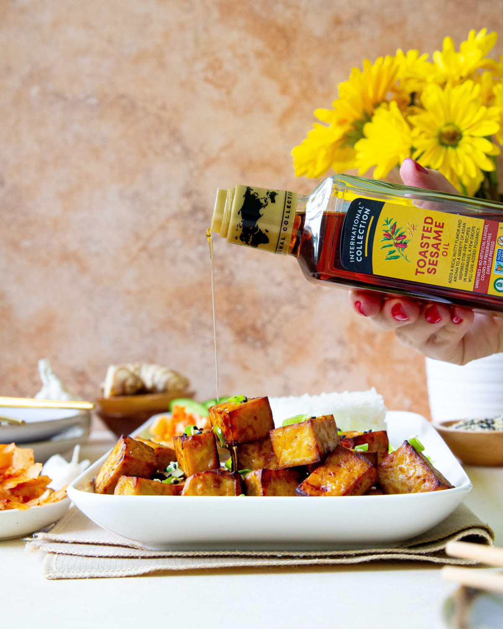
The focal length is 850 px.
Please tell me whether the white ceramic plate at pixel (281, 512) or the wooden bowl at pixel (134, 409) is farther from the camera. The wooden bowl.
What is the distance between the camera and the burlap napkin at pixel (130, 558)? 48.1 cm.
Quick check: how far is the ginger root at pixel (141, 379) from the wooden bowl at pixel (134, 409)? 4.4 cm.
